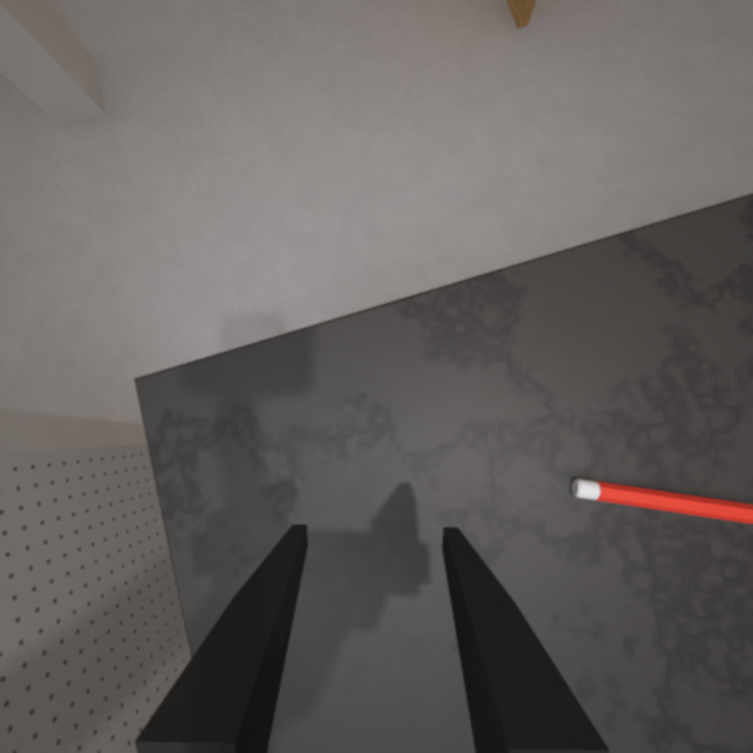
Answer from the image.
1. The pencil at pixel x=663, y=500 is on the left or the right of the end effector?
Looks like right.
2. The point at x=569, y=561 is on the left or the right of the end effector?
Looks like right.
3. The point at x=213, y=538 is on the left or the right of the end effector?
Looks like left.
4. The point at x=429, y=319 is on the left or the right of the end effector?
Looks like right.
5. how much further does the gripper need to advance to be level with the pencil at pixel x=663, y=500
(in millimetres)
It's 49 millimetres.
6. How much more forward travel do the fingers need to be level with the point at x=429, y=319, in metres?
Roughly 0.106 metres ahead of the tips.
